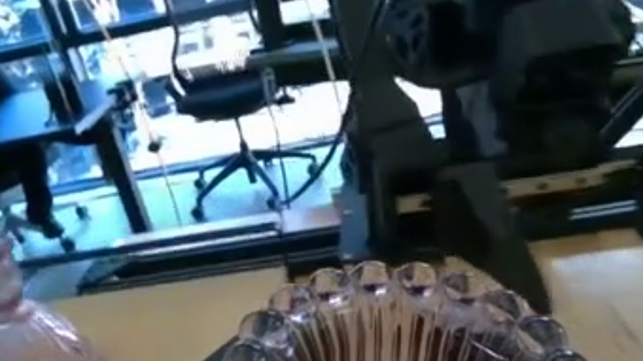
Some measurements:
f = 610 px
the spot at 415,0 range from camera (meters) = 0.425
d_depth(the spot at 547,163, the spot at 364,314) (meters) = 0.225
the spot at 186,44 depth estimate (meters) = 3.146
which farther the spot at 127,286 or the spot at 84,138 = spot at 84,138
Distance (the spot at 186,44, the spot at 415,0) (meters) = 2.878
